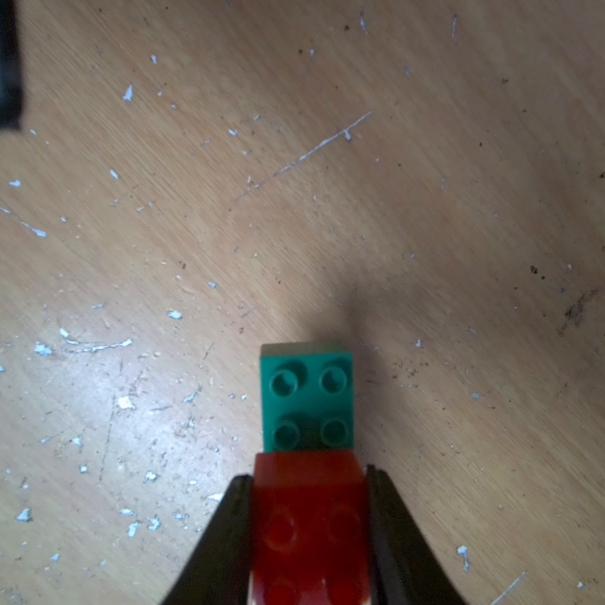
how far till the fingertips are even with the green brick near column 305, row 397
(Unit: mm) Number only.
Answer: 22
